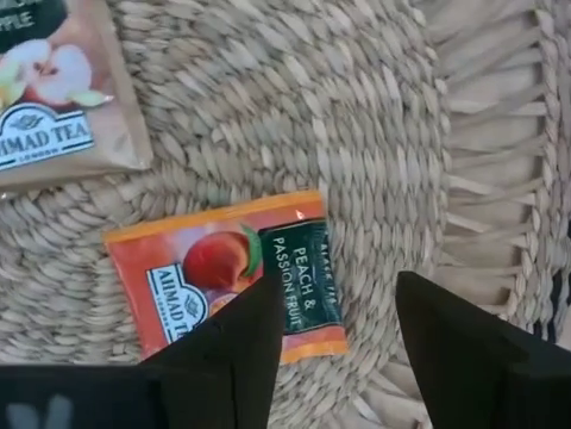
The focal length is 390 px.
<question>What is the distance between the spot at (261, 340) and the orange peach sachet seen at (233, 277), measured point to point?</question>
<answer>5.9 cm</answer>
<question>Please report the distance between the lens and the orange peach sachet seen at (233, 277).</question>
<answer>13.4 cm</answer>
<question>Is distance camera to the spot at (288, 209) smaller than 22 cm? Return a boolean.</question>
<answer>true</answer>
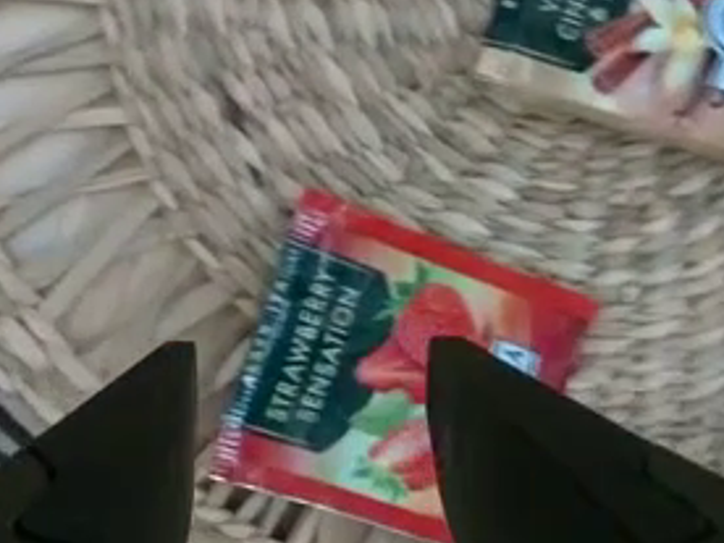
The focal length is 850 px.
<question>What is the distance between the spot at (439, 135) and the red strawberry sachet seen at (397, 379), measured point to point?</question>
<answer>5.7 cm</answer>
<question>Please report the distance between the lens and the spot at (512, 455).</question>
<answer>8.3 cm</answer>
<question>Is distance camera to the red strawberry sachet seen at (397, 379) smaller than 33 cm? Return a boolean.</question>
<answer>true</answer>
